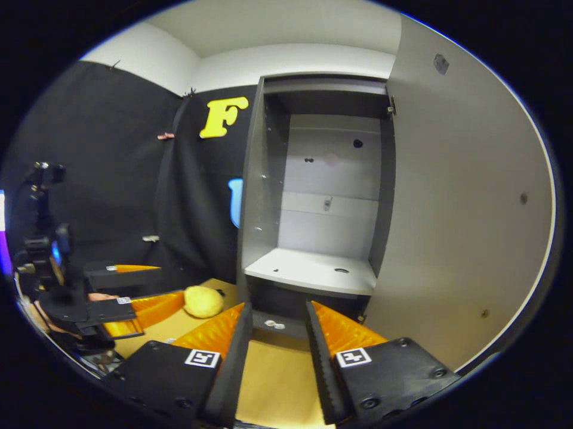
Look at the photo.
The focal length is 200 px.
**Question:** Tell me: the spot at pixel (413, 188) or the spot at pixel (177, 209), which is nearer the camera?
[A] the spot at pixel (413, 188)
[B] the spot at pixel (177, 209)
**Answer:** A

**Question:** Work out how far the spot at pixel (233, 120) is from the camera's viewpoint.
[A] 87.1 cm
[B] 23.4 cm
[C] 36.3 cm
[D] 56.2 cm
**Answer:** A

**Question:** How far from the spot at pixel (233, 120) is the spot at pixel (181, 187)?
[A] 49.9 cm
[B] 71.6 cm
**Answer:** A

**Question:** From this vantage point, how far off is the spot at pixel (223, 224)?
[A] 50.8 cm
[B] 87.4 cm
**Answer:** B

